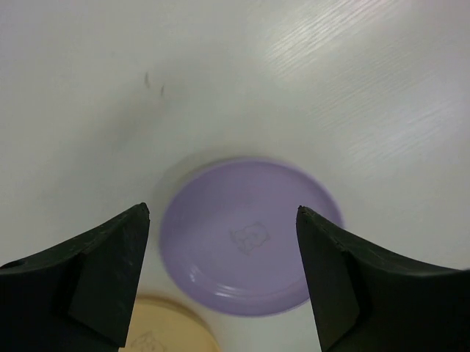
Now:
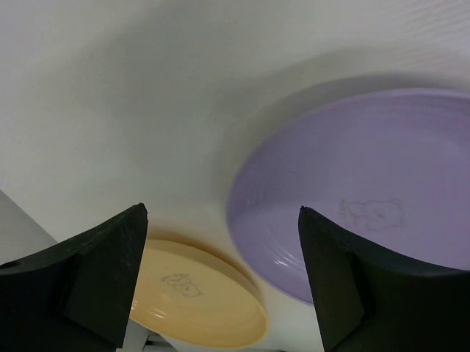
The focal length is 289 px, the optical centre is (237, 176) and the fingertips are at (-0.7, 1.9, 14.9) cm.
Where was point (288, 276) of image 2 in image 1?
[228, 301]
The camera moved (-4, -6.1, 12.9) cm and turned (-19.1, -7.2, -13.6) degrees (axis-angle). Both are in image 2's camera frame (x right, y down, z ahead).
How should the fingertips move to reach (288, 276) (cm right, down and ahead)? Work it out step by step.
Same point in image 1: (228, 301)
Lens distortion: small
With the camera's turn undone = (228, 301) rotated by (19.1, 7.2, 13.6) degrees = (248, 197)
Disparity in y = 197 - 276 = -79 px
Pixels from centre = 197 - 176 = 21 px
Depth = (focal length * move down - pixels from centre * move ahead) / disparity = (289 * (-6.1) - 21 * 12.9) / (-79) = (-1762.9 - 270.9) / (-79) = -2033.8 / (-79) = 25.7 cm
Right of the camera = (x - centre x) * depth / focal length = (288 - 237) * 25.7 / 289 = 4.5 cm
Down from the camera = (y - centre y) * depth / focal length = (276 - 176) * 25.7 / 289 = 8.9 cm
Offset = (right, down, depth) - fingertips = (4.5, 8.9, 25.7) - (-0.7, 1.9, 14.9) = (5.2, 7.0, 10.8) cm
Would the fingertips close on that exact spot? no
